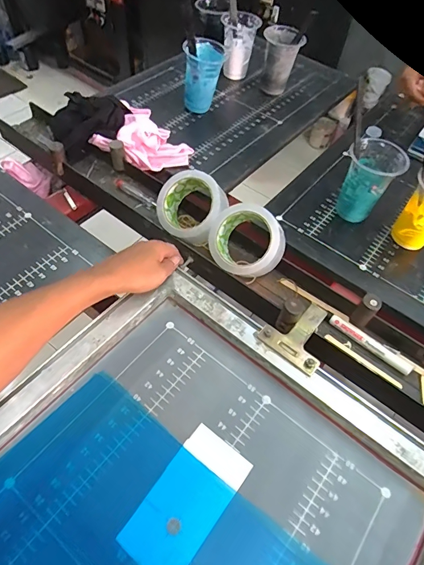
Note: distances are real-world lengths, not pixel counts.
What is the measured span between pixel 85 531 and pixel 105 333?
0.693ft

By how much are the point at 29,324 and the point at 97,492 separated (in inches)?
7.57

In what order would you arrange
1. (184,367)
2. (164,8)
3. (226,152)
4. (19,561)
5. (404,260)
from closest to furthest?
(19,561) → (184,367) → (404,260) → (226,152) → (164,8)

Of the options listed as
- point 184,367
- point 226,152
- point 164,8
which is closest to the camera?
point 184,367

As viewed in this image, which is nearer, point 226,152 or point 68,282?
point 68,282

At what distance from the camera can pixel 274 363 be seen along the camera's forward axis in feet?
1.562

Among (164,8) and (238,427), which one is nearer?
(238,427)

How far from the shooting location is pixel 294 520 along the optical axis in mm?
399

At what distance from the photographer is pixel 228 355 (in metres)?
0.498

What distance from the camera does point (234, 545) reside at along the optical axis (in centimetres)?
38.1

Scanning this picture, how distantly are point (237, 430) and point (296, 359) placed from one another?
11.1 cm

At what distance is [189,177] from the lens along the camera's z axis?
1.902ft

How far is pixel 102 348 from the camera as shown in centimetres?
47.9

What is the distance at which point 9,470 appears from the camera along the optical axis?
409mm

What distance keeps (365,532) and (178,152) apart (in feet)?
2.132

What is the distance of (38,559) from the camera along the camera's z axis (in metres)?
0.367

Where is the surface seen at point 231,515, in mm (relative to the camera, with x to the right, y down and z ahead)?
(21, 243, 397)

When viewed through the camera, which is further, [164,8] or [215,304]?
[164,8]

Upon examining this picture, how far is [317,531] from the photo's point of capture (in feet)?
1.298

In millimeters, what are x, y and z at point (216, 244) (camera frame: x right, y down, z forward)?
(6, -53, 544)

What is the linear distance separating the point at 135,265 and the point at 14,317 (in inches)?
5.87

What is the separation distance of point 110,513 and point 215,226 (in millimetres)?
372

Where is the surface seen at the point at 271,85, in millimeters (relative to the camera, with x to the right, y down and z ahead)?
(139, -463, 900)
